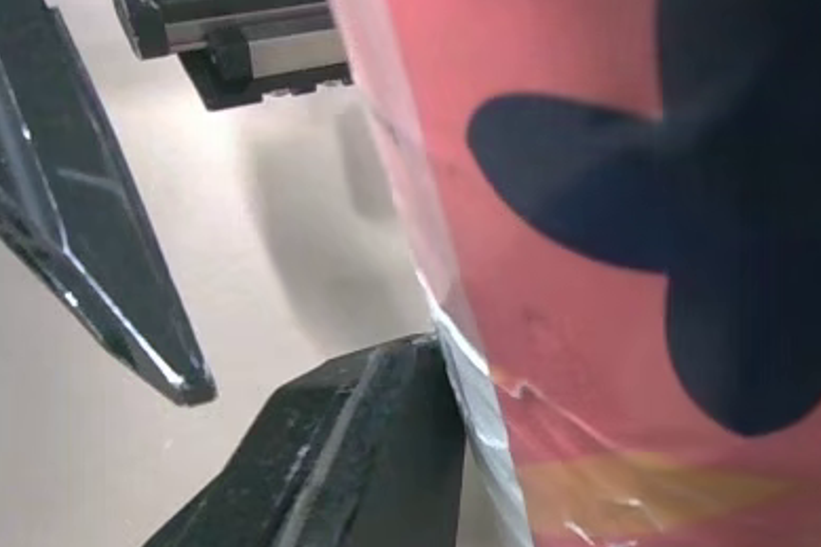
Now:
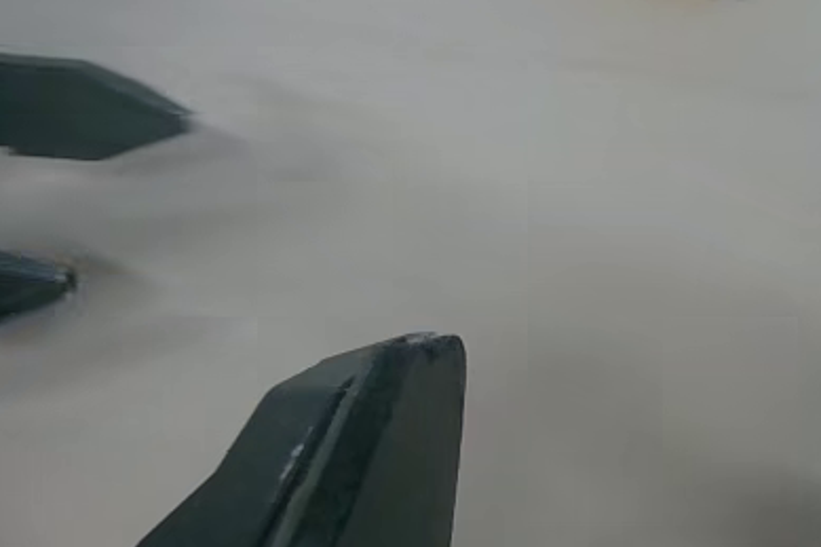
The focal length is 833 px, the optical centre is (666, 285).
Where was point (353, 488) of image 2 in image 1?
on the gripper
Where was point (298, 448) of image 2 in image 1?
on the gripper
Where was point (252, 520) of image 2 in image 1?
on the gripper
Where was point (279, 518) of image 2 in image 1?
on the gripper
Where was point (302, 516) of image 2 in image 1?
on the gripper
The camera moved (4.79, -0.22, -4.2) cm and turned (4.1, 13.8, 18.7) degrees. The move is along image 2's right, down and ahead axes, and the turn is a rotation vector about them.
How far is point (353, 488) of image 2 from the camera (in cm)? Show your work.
Same point in image 1: it moves with the camera, so can't triangulate
Depth by eye ≈ 6.5 cm
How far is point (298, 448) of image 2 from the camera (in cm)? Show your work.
Same point in image 1: it moves with the camera, so can't triangulate
Depth by eye ≈ 6.7 cm
